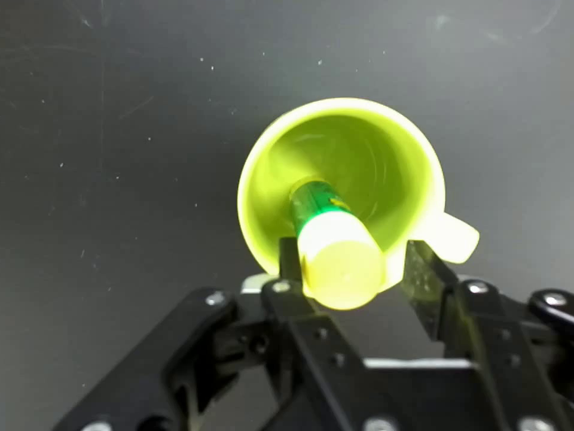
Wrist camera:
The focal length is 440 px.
depth from camera for the glue stick located at column 343, row 269
Answer in mm. Number only.
=> 162
Now find how far pixel column 493, row 109 is from the glue stick located at column 343, row 269. Answer in mm. Number only.
=> 176
What's the depth of pixel column 290, row 178 in this frame, in mm? Number only.
=> 263
Camera distance of pixel column 436, row 81, in mm? Number only.
=> 268
